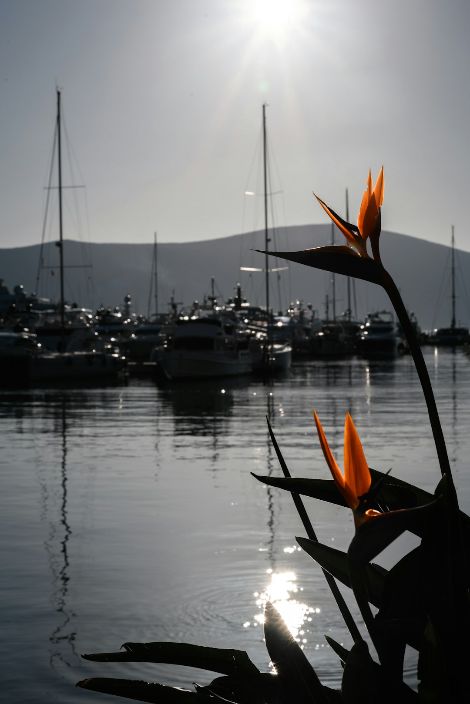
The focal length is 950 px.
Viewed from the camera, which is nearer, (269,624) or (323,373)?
(269,624)

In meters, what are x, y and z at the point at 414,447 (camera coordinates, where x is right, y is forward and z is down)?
(3.09, 16.39, 1.65)

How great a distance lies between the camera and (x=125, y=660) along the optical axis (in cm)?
223

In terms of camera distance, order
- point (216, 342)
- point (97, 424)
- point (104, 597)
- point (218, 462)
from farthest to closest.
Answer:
point (216, 342) → point (97, 424) → point (218, 462) → point (104, 597)

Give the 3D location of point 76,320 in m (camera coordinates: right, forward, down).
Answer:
(-9.24, 55.28, -1.81)

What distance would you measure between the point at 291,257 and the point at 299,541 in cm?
72

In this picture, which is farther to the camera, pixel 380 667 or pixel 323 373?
pixel 323 373

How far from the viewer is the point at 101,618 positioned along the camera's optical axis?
243 inches

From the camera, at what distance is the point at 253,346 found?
166 feet

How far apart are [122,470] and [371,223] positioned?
11785 millimetres

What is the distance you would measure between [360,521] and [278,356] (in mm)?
46581

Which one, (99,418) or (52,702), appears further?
(99,418)

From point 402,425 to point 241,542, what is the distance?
42.3 ft

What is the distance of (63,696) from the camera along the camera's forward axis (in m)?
4.89

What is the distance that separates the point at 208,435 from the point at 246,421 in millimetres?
3321

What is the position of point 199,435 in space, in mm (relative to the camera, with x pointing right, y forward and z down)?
(-716, 19172, 1692)

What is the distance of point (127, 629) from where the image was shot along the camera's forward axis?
591cm

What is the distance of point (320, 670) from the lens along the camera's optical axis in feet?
17.4

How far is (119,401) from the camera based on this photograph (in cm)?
3028

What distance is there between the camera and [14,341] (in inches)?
1906

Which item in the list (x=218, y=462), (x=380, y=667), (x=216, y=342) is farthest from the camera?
(x=216, y=342)

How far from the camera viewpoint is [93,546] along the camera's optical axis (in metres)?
8.33

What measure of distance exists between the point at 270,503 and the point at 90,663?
5613 mm
